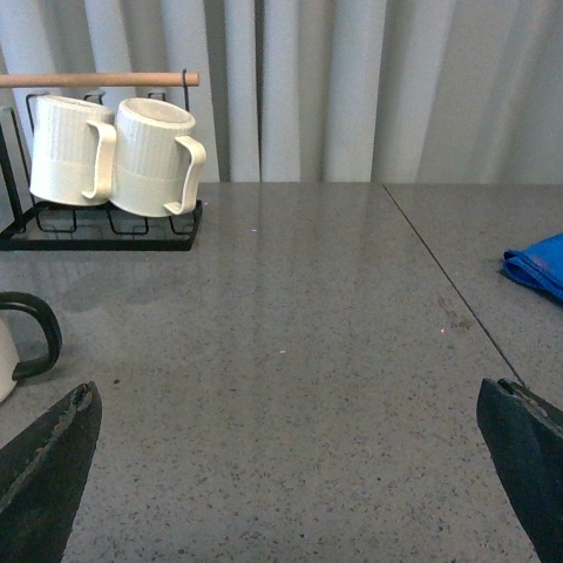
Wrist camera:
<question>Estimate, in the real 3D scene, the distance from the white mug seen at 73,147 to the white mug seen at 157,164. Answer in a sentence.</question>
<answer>It comes to 8.4 cm.</answer>
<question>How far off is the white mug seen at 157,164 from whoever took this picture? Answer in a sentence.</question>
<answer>I'd say 43.8 cm.</answer>
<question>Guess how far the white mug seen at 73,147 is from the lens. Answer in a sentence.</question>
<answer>The camera is 44.2 cm from the white mug seen at 73,147.</answer>
